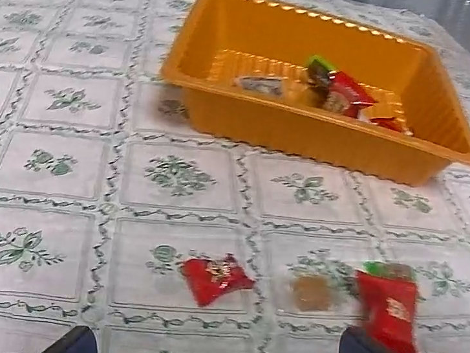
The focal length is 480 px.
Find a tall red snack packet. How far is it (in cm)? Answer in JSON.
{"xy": [391, 299], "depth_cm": 28.4}
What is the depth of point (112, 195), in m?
0.34
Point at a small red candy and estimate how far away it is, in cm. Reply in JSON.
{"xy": [211, 278], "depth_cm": 29.4}
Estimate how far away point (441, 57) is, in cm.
66.0
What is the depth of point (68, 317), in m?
0.27
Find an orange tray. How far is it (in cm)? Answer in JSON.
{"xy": [233, 33], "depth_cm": 50.7}
